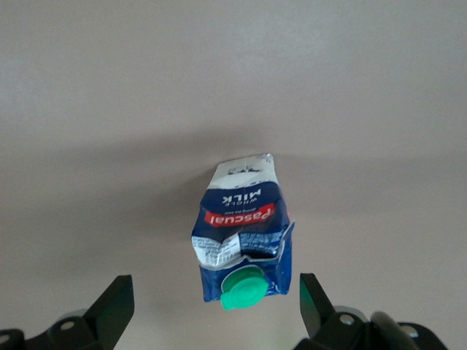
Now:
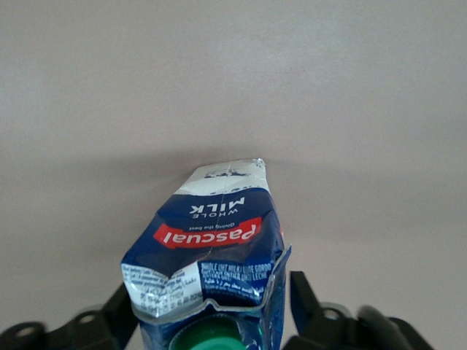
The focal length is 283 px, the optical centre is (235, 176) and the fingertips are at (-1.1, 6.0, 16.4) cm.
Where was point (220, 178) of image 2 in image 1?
[240, 174]
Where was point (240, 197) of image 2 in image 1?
[257, 189]
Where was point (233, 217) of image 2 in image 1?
[254, 204]
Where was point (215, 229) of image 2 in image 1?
[243, 212]
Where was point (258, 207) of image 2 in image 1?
[271, 196]
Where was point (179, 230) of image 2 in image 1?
[219, 215]
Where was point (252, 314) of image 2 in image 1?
[271, 263]
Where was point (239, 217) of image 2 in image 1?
[258, 204]
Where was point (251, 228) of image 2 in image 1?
[267, 211]
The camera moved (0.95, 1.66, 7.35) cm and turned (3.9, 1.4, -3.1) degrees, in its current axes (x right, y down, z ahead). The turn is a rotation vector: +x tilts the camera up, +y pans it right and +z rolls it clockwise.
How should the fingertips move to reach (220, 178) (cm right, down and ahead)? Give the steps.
In image 1: (240, 174)
Lens distortion: small
Without the rotation = (240, 174) rotated by (-3.9, -1.4, 3.1) degrees = (233, 193)
Shift in y = 193 - 178 = 15 px
Pixels from centre = 193 - 176 = 17 px
Depth = (focal length × move down - pixels from centre × move ahead) / shift = (283 × 1.66 - 17 × 7.35) / 15 = (469.78 - 124.95) / 15 = 344.83 / 15 = 23.0 cm
Right of the camera = (x - centre x) × depth / focal length = (220 - 235) × 23.0 / 283 = -1.2 cm
Down from the camera = (y - centre y) × depth / focal length = (178 - 176) × 23.0 / 283 = 0.2 cm
Offset = (right, down, depth) - fingertips = (-1.2, 0.2, 23.0) - (-1.1, 6.0, 16.4) = (-0.1, -5.8, 6.6) cm
Between the fingers? no
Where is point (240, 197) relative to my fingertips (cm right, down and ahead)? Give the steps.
In image 1: (257, 189)
Lens distortion: small
Without the rotation = (257, 189) rotated by (-3.9, -1.4, 3.1) degrees = (249, 209)
Shift in y = 209 - 197 = 12 px
Pixels from centre = 209 - 176 = 33 px
Depth = (focal length × move down - pixels from centre × move ahead) / shift = (283 × 1.66 - 33 × 7.35) / 12 = (469.78 - 242.55) / 12 = 227.23 / 12 = 18.9 cm
Right of the camera = (x - centre x) × depth / focal length = (240 - 235) × 18.9 / 283 = 0.3 cm
Down from the camera = (y - centre y) × depth / focal length = (197 - 176) × 18.9 / 283 = 1.4 cm
Offset = (right, down, depth) - fingertips = (0.3, 1.4, 18.9) - (-1.1, 6.0, 16.4) = (1.4, -4.6, 2.5) cm
Between the fingers? no
